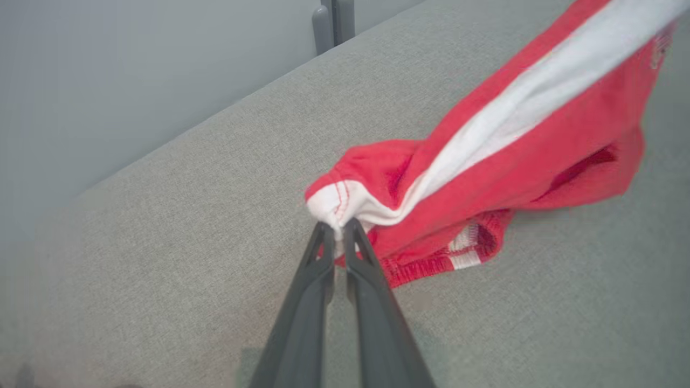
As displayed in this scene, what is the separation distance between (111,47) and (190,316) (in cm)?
41.7

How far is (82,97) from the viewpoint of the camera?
0.39m

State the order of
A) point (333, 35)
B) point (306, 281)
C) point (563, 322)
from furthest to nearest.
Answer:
point (333, 35)
point (563, 322)
point (306, 281)

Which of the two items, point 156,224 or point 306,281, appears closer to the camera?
point 306,281

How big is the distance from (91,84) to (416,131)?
48.6 centimetres

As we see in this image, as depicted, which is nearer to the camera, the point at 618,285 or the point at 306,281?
the point at 306,281

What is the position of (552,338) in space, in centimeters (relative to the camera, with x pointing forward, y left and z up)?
(19.2, -15.7, -10.0)

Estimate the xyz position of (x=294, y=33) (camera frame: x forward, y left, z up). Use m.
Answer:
(0.533, 0.103, 0.355)

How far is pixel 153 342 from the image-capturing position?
19.9 centimetres

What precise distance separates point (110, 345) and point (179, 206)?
0.407ft

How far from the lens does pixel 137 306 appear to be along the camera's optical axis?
0.689ft

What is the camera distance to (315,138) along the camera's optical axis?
0.26 metres

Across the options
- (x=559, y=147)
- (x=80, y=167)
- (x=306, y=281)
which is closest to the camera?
(x=306, y=281)

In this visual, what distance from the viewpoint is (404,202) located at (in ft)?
0.35

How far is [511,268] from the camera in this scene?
0.21 metres

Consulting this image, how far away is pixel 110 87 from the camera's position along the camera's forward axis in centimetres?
40.0

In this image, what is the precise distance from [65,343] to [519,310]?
1.203 ft

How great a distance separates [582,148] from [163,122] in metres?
0.61

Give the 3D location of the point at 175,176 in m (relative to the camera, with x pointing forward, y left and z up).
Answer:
(0.259, 0.168, 0.030)

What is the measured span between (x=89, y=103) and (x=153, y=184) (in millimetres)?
291

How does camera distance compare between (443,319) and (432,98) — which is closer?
(443,319)

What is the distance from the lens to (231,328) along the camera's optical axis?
7.83 inches

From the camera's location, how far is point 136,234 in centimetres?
23.6
